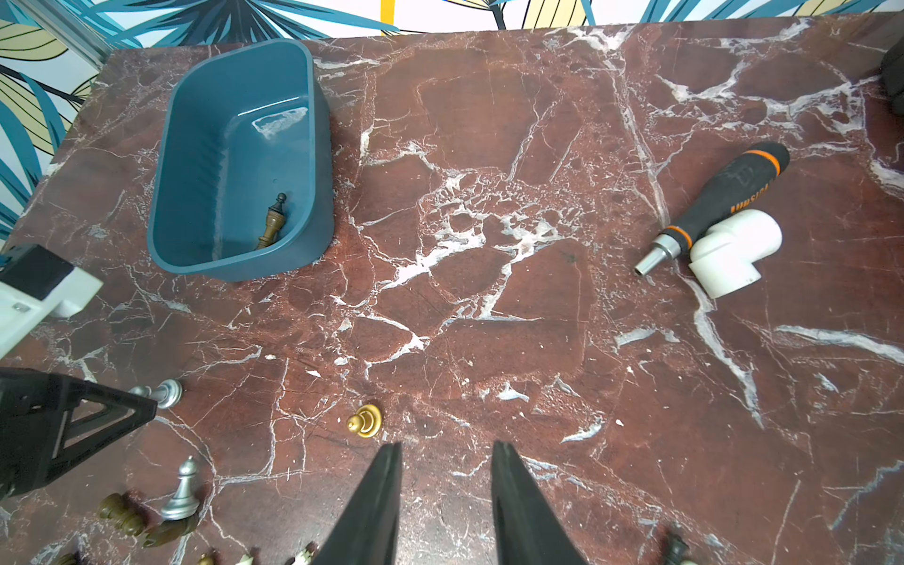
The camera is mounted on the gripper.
Prompt: Say the white elbow fitting is blown rightward. Does it drift toward the middle or the edge of the image?
Response: the edge

Prompt: Scanning this photo from top to bottom, which of the white elbow fitting or the gold pawn do you reach last?
Response: the gold pawn

Prompt: Which direction, left or right, in the image should the white elbow fitting be carried to place it onto the silver bishop?
Response: left

Prompt: Which way, left or right in the camera's view, would the silver bishop move if kicked on the side turned away from the gold pawn?
Response: right

